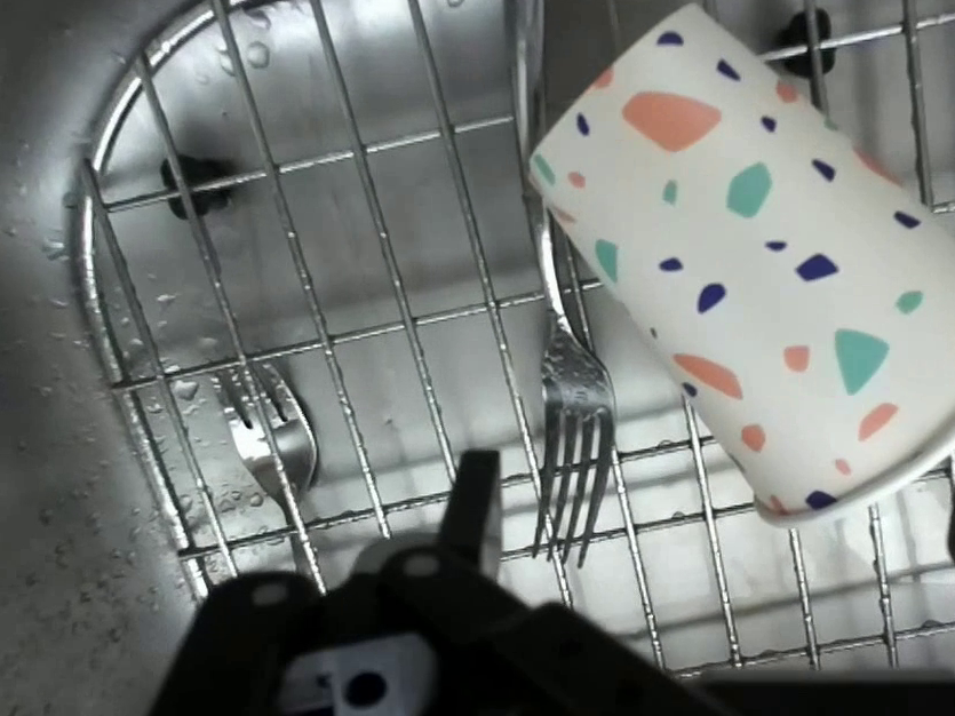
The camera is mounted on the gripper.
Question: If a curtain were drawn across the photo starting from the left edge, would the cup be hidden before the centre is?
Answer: no

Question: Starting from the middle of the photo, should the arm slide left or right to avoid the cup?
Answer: left

